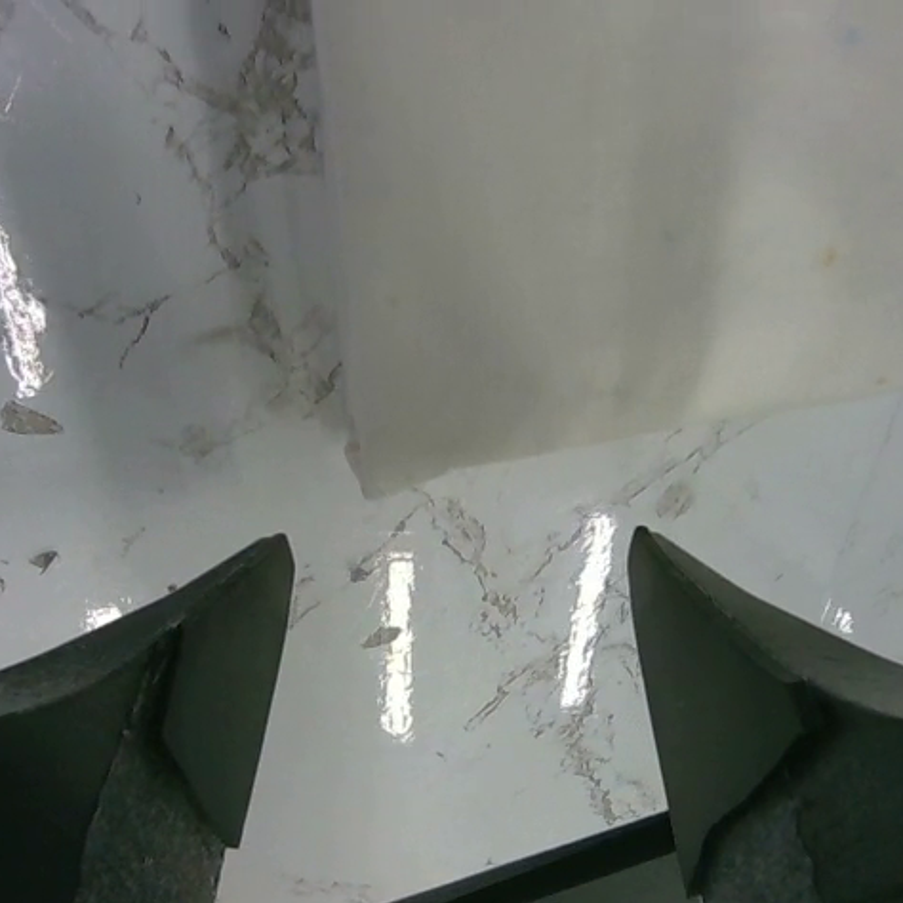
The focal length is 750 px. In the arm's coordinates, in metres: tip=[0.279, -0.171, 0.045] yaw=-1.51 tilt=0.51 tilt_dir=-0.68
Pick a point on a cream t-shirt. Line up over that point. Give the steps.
Cream t-shirt: at (663, 210)
Where the gripper would land: (403, 468)
Gap right in the image ≈ 0.062 m
Gap up in the image ≈ 0.056 m
Image right, in the arm's axes = (cos(yaw), sin(yaw)) = (cos(-1.51), sin(-1.51)) = (0.061, -0.998)
Image up, in the arm's axes = (-sin(yaw), cos(yaw)) = (0.998, 0.061)
Move = gap right × image right + gap up × image up = 0.062 × (0.061, -0.998) + 0.056 × (0.998, 0.061) = (0.060, -0.058) m
Target = tip + move = (0.279, -0.171) + (0.060, -0.058) = (0.339, -0.229) m
Length of the move = √(0.060² + (-0.058)²) = 0.083 m
Lined up already (within 0.02 m)? 0.083 ≥ 0.02, so no
